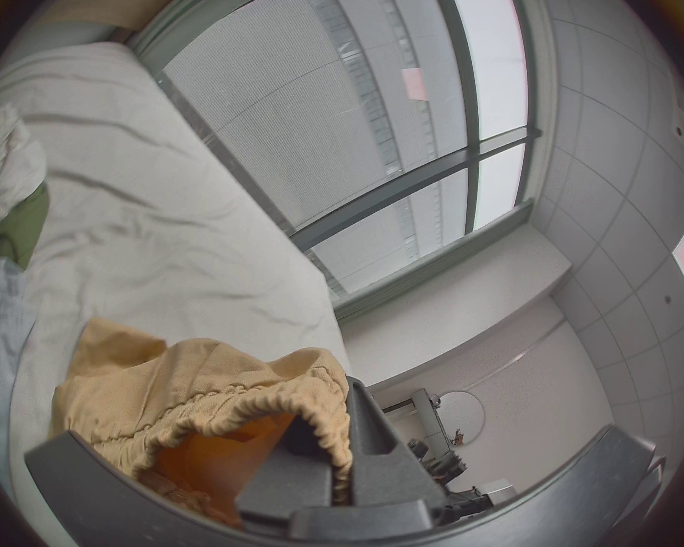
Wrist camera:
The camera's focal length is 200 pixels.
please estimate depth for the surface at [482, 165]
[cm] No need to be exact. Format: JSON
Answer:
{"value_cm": 138}
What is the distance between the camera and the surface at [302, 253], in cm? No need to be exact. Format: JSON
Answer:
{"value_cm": 142}
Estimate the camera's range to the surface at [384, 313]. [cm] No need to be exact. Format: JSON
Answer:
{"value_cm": 211}
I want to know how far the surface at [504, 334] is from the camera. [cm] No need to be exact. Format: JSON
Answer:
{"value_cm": 204}
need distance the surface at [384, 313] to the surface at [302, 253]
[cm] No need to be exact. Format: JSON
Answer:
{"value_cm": 117}
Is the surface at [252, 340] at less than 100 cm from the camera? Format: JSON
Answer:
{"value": true}
